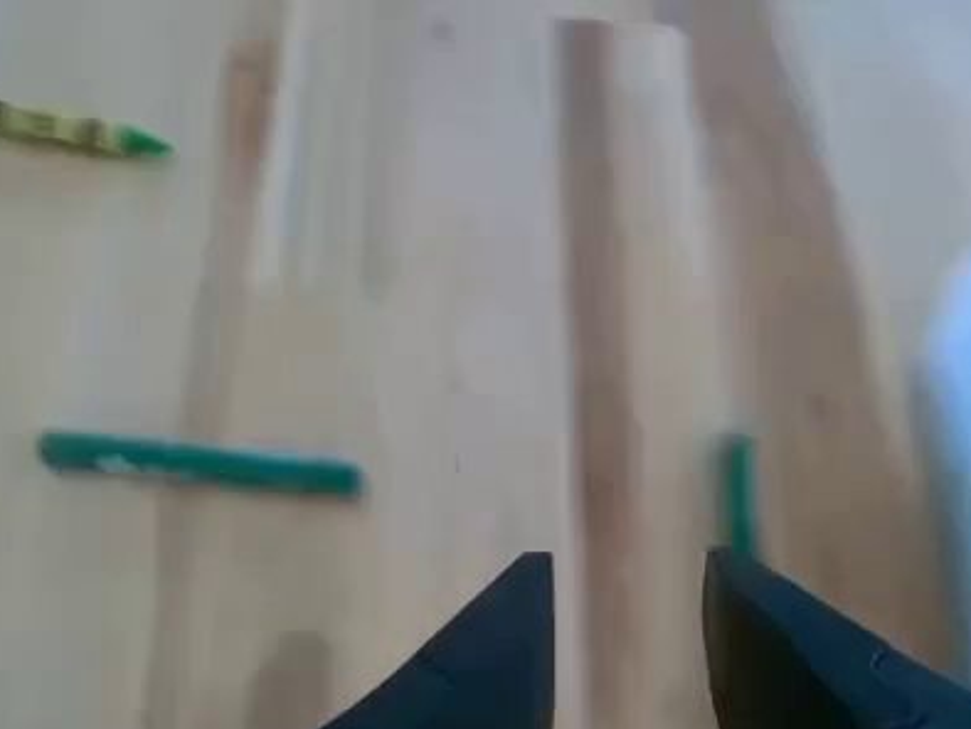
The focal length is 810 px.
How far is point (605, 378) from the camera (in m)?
0.211
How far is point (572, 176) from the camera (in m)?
0.238
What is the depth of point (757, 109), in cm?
25.8
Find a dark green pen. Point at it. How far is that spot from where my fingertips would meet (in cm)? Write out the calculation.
Where the fingertips would meet: pixel (624, 583), depth ~ 10.9 cm
Dark green pen: pixel (104, 454), depth ~ 18.7 cm
Ahead = object depth - fingertip depth = 18.7 - 10.9 = 7.8 cm
Right of the fingertips ~ -11.4 cm
Down from the fingertips ~ -1.7 cm
Total distance = sqrt(ahead**2 + right**2 + down**2) = sqrt(7.8**2 + (-11.4)**2 + (-1.7)**2) = 13.9 cm
